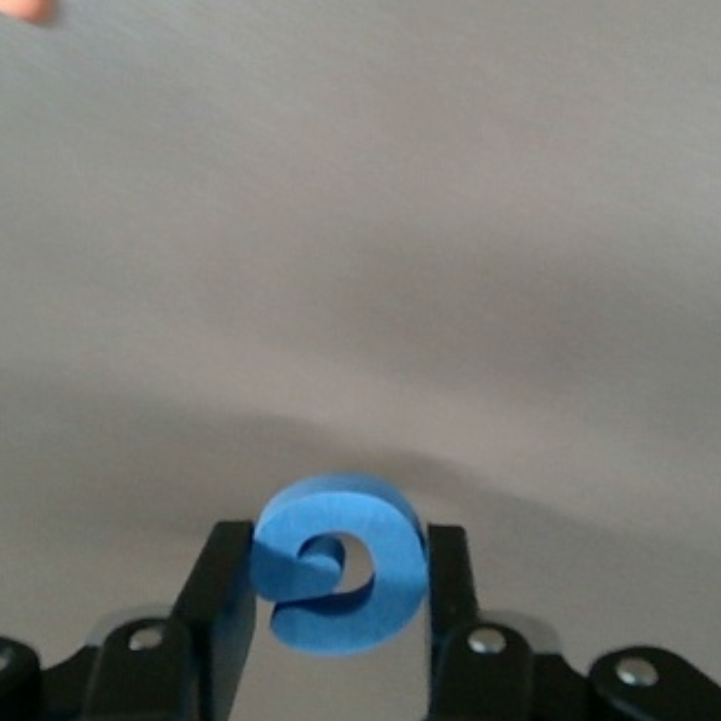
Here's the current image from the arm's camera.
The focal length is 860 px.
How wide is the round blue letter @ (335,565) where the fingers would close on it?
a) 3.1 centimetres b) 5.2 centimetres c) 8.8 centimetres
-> a
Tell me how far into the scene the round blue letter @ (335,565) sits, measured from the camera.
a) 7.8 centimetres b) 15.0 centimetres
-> b
